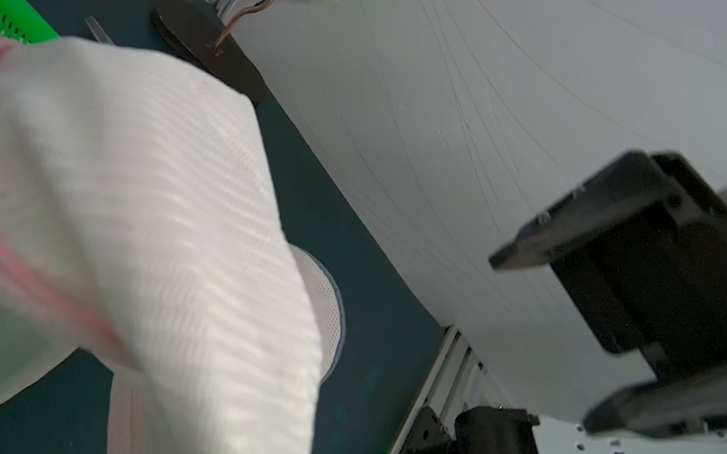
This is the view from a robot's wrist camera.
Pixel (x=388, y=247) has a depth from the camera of 820 mm.
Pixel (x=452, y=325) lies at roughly 814 mm from the camera.
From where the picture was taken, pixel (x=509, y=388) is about 803 mm away.
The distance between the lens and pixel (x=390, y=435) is 545 mm.
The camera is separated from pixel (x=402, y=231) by 802 mm.
